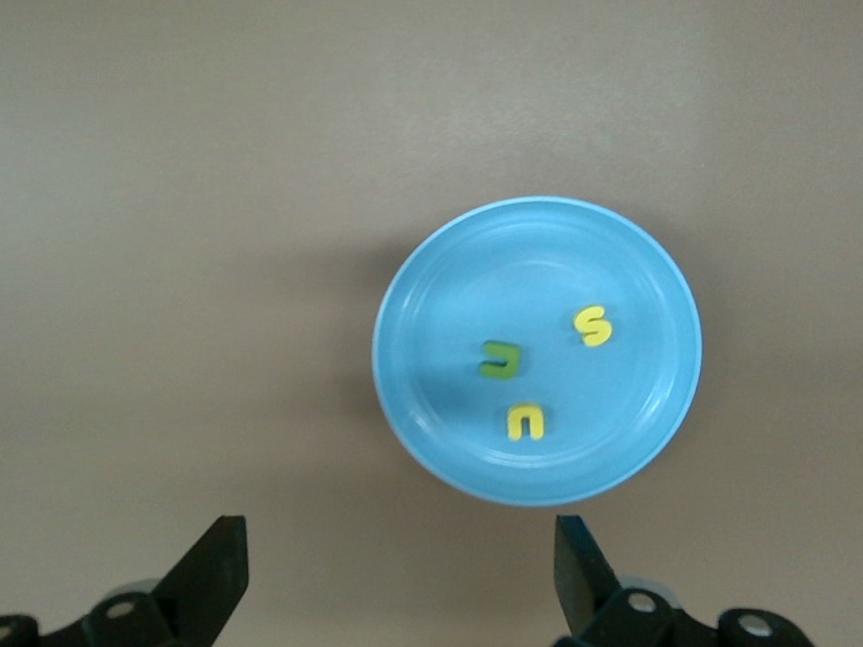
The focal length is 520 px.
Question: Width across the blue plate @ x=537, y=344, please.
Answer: roughly 19.8 cm

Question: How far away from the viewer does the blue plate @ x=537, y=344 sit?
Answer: roughly 33.8 cm

